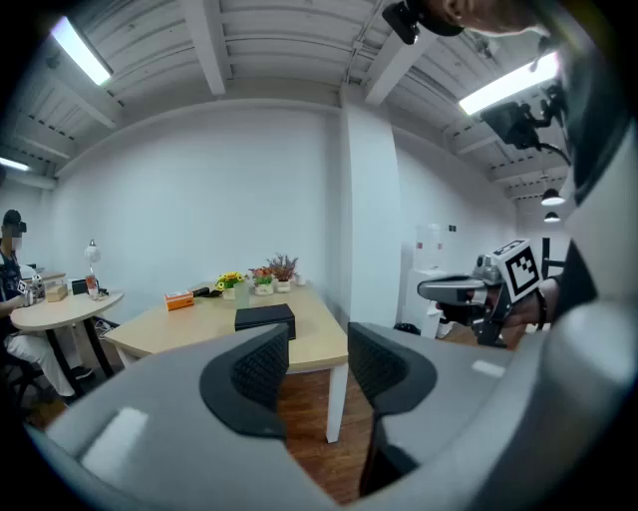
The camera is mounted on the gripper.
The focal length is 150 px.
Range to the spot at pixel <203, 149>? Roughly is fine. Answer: 4 ft.
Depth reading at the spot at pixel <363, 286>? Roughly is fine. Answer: 4 ft.
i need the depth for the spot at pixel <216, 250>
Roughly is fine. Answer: 4 ft.
